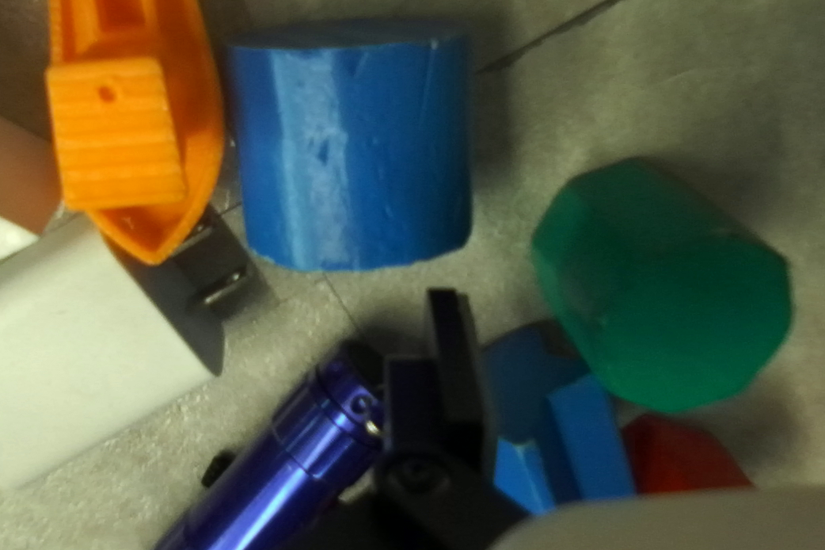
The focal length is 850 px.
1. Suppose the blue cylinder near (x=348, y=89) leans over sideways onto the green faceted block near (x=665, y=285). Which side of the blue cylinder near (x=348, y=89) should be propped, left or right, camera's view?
right
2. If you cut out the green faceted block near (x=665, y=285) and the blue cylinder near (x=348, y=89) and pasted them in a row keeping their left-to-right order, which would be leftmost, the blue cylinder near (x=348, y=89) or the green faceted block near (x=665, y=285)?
the blue cylinder
